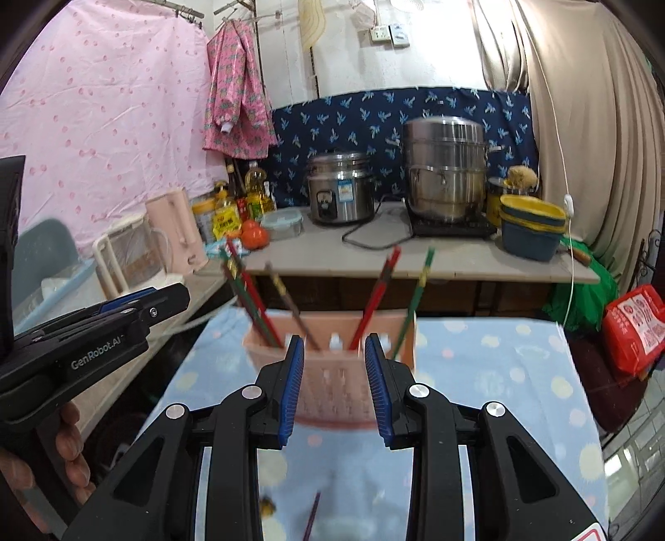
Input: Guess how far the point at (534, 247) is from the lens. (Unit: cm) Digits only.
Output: 54.3
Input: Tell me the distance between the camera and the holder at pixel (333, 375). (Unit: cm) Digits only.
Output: 24.9
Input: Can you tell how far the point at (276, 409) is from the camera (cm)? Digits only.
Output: 7.3
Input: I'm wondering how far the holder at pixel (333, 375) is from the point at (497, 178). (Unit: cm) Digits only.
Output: 96.6
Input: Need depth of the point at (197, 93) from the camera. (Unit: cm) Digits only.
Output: 80.6
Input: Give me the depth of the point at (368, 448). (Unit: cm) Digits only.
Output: 27.1
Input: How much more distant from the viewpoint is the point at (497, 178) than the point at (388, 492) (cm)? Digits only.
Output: 58.0
